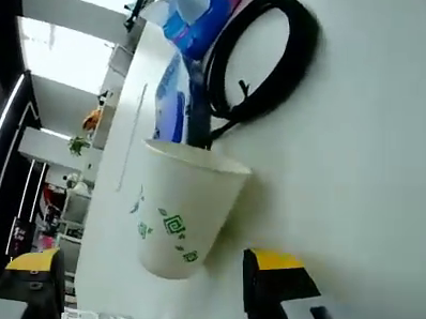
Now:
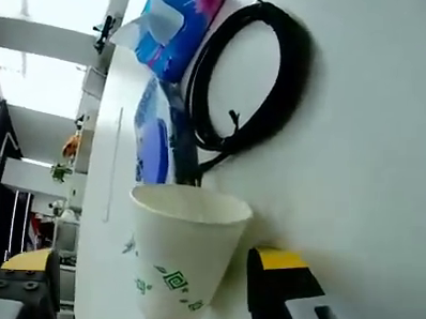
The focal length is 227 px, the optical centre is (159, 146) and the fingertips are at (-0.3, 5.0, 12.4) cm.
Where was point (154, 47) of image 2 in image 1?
[181, 26]
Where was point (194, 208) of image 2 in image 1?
[198, 161]
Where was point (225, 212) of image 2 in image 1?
[227, 167]
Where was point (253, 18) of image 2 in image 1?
[271, 5]
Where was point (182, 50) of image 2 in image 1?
[206, 31]
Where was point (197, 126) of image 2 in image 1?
[212, 99]
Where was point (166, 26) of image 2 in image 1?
[193, 7]
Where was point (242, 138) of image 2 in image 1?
[249, 106]
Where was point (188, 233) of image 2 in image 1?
[191, 178]
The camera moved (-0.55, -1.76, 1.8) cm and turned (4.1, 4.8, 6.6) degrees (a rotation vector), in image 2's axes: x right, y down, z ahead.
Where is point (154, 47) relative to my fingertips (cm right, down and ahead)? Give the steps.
In image 1: (181, 26)
Lens distortion: too large to triangulate
Depth: about 26.9 cm
Right of the camera: about -0.6 cm
Down from the camera: about -12.6 cm
Offset = (right, down, depth) - fingertips = (-0.6, -12.6, 26.9) - (-0.3, 5.0, 12.4) = (-0.3, -17.6, 14.5) cm
Between the fingers? no
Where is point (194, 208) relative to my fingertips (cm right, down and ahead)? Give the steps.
In image 1: (198, 161)
Lens distortion: small
Without the rotation = (198, 161) rotated by (-4.1, -4.8, -6.6) degrees = (181, 174)
Shift in y = 174 - 208 = -34 px
Pixels from centre = 174 - 146 = 28 px
Depth = (focal length * move down - pixels from centre * move ahead) / shift = (227 * (-1.76) - 28 * 1.8) / (-34) = (-399.52 - 50.4) / (-34) = -449.92 / (-34) = 13.2 cm
Right of the camera = (x - centre x) * depth / focal length = (194 - 159) * 13.2 / 227 = 2.0 cm
Down from the camera = (y - centre y) * depth / focal length = (208 - 146) * 13.2 / 227 = 3.6 cm
Offset = (right, down, depth) - fingertips = (2.0, 3.6, 13.2) - (-0.3, 5.0, 12.4) = (2.3, -1.4, 0.8) cm
Between the fingers? maybe
